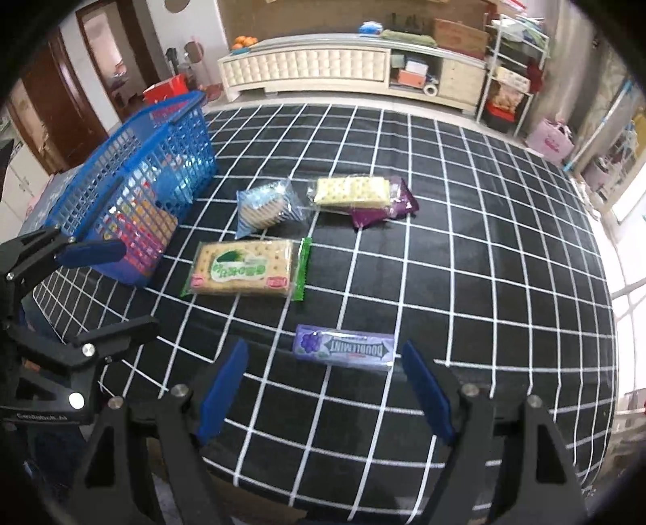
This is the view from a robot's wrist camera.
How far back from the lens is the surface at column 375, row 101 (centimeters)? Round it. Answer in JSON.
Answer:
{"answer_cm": 123}
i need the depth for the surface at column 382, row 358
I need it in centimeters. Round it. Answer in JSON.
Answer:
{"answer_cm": 18}
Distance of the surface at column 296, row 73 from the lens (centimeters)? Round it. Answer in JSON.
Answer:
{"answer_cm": 119}
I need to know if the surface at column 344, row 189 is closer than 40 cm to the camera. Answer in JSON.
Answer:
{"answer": true}
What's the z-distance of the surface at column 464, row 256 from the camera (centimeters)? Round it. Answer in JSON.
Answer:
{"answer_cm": 23}
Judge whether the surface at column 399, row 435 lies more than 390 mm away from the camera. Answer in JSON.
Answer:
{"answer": false}
